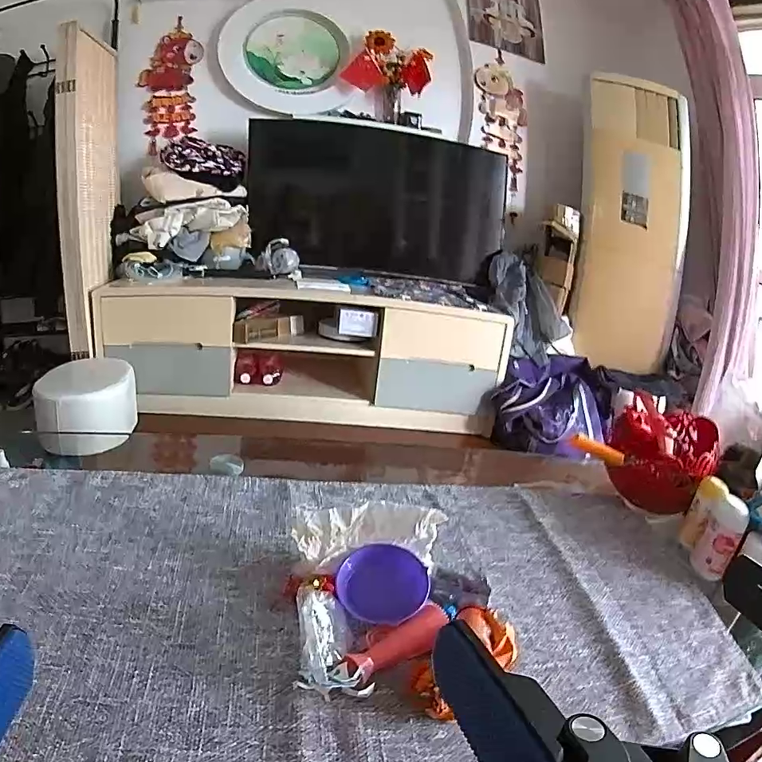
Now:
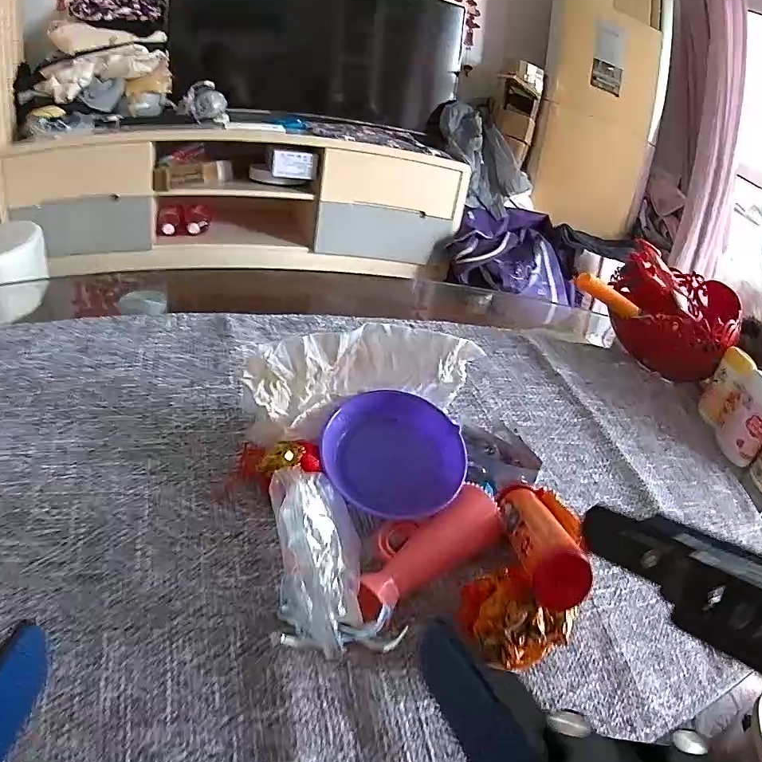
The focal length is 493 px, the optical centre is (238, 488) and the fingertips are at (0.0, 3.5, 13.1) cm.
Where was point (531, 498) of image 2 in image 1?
[476, 615]
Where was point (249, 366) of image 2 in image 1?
[296, 525]
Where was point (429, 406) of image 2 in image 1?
[409, 554]
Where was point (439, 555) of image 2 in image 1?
[403, 645]
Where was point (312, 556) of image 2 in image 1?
[315, 636]
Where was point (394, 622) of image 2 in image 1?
[367, 681]
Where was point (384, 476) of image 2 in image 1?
[374, 597]
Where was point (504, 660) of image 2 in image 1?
[434, 707]
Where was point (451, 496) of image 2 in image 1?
[415, 611]
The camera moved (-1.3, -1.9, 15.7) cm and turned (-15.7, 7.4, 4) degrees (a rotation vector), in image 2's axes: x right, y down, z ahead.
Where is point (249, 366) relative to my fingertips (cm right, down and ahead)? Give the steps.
Same point in image 1: (296, 525)
Lens distortion: too large to triangulate
Depth ~ 25.7 cm
Right of the camera = (x - centre x) * depth / focal length = (249 - 238) * 25.7 / 493 = 0.6 cm
Down from the camera = (y - centre y) * depth / focal length = (366 - 488) * 25.7 / 493 = -6.4 cm
Offset = (right, down, depth) - fingertips = (0.6, -6.4, 25.7) - (0.0, 3.5, 13.1) = (0.6, -9.9, 12.6) cm
If I closed now, would that point be between the fingertips? no
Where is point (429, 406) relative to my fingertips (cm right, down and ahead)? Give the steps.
Same point in image 1: (409, 554)
Lens distortion: small
Without the rotation = (409, 554) rotated by (15.7, -7.4, -4) degrees = (340, 408)
Shift in x = 340 - 429 = -89 px
Pixels from centre = 340 - 238 = 102 px
Depth = (focal length * move right - pixels from centre * move ahead) / shift = (493 * (-1.3) - 102 * 15.7) / (-89) = (-640.9 - 1601.4) / (-89) = -2242.3 / (-89) = 25.2 cm
Right of the camera ~ 10.4 cm
Down from the camera ~ -4.5 cm
Offset = (right, down, depth) - fingertips = (10.4, -4.5, 25.2) - (0.0, 3.5, 13.1) = (10.4, -8.0, 12.1) cm
If I closed now, would that point be between the fingertips? no
